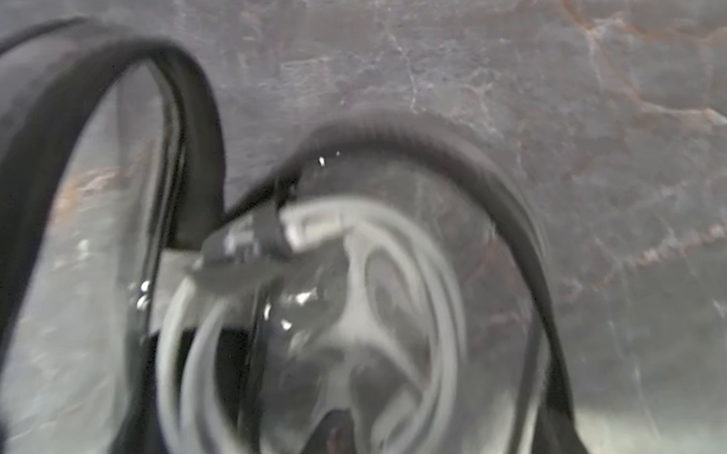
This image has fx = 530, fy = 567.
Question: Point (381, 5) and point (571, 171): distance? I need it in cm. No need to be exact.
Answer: roughly 6 centimeters

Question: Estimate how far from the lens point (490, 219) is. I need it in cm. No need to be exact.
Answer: roughly 13 centimeters

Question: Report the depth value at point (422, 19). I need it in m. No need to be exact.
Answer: roughly 0.13 meters

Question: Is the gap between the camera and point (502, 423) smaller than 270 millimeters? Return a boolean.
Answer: true

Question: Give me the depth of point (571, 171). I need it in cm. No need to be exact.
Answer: roughly 13 centimeters

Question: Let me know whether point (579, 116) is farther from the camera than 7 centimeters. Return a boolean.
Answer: true

